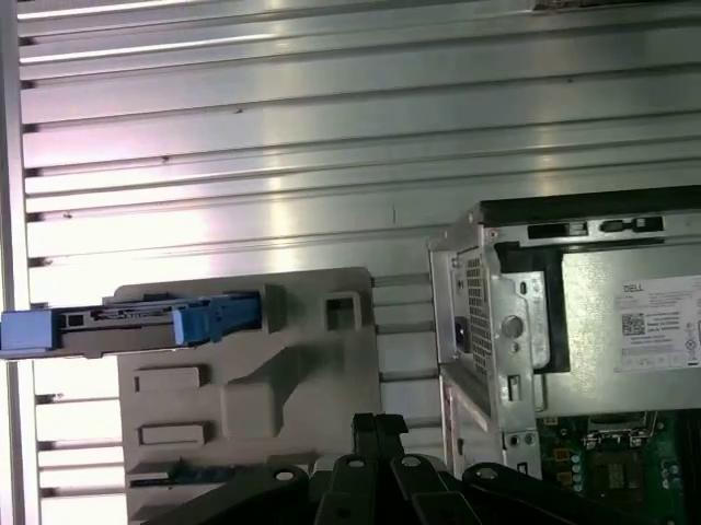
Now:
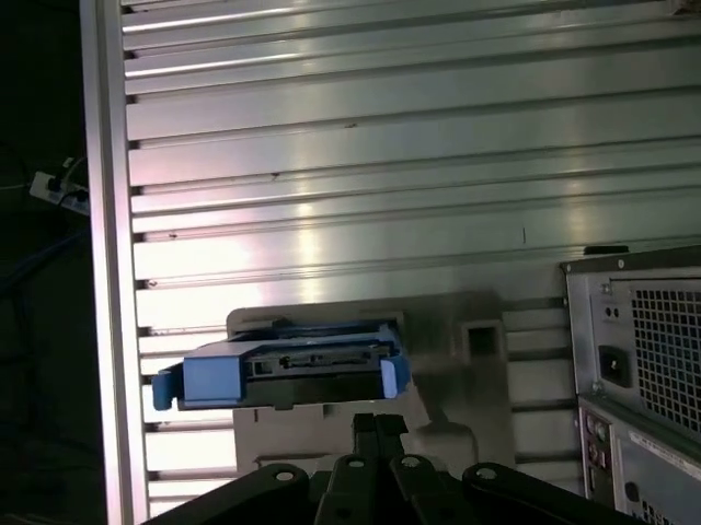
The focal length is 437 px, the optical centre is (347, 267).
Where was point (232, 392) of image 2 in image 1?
[45, 341]
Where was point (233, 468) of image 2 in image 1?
[120, 438]
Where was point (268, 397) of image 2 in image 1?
[81, 347]
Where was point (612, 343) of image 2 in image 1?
[462, 314]
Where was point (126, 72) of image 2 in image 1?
[21, 58]
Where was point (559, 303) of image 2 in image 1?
[427, 279]
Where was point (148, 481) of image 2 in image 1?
[39, 451]
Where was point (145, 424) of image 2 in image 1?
[37, 396]
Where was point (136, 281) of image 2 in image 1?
[30, 259]
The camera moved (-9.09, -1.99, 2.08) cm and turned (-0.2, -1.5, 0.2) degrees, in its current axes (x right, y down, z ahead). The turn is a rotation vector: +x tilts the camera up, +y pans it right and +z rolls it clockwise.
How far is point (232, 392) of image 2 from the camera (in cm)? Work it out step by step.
Same point in image 1: (45, 341)
Lens distortion: small
Without the rotation = (45, 341) rotated by (0.2, 1.5, -0.2) degrees = (62, 339)
Disparity in x = 62 − 232 = -170 px
Pixels from centre = 62 − 347 = -285 px
Depth = (focal length × move right − pixels from centre × move ahead) / disparity = (437 × (-9.09) − (-285) × 2.08) / (-170) = (-3972.33 − (-592.8)) / (-170) = -3379.53 / (-170) = 19.9 cm
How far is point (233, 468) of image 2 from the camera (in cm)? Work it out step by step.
Same point in image 1: (120, 438)
Lens distortion: small
Without the rotation = (120, 438) rotated by (0.2, 1.5, -0.2) degrees = (135, 435)
Disparity in x = 135 − 233 = -98 px
Pixels from centre = 135 − 347 = -212 px
Depth = (focal length × move right − pixels from centre × move ahead) / disparity = (437 × (-9.09) − (-212) × 2.08) / (-98) = (-3972.33 − (-440.96)) / (-98) = -3531.37 / (-98) = 36.0 cm
